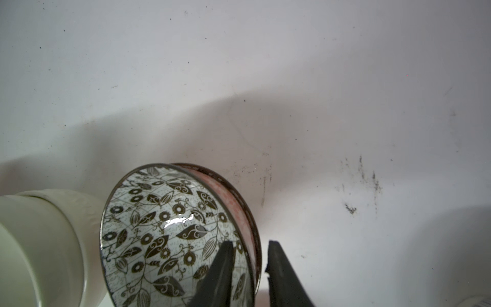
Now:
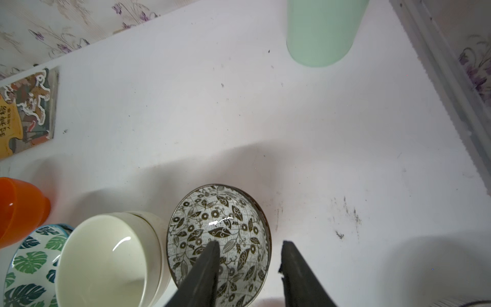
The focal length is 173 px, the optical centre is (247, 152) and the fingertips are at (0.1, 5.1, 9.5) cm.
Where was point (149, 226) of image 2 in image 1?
[62, 216]
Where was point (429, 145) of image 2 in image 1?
out of view
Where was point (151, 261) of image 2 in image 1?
[53, 283]
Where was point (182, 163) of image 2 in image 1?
[125, 117]
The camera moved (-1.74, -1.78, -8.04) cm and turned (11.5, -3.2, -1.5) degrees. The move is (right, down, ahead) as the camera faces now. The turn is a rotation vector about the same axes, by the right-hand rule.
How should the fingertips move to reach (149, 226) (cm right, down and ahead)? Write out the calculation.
In image 1: (62, 216)
Lens distortion: small
Without the rotation = (62, 216) rotated by (-11.5, 3.2, 1.5) degrees = (63, 249)
Shift in x = 63 − 149 = -86 px
Pixels from centre = 63 − 247 = -184 px
Depth = (focal length × move right − pixels from centre × move ahead) ÷ shift = (173 × (-1.74) − (-184) × (-8.04)) ÷ (-86) = (-301.02 − 1479.36) ÷ (-86) = -1780.38 ÷ (-86) = 20.7 cm
Right of the camera ≈ -11.8 cm
Down from the camera ≈ 8.3 cm
Offset = (right, down, depth) − fingertips = (-11.8, 8.3, 20.7) − (0.1, 5.1, 9.5) = (-11.9, 3.2, 11.2) cm
Would the fingertips close on that exact spot? no
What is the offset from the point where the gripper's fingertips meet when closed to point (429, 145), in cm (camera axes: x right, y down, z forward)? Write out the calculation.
In image 1: out of view, so can't triangulate
Depth by eye ≈ 22.0 cm
Right of the camera ≈ 23.3 cm
Down from the camera ≈ -0.9 cm
Offset = (right, down, depth) − fingertips = (23.3, -0.9, 22.0) − (0.1, 5.1, 9.5) = (23.2, -6.0, 12.5) cm
Would the fingertips close on that exact spot? no
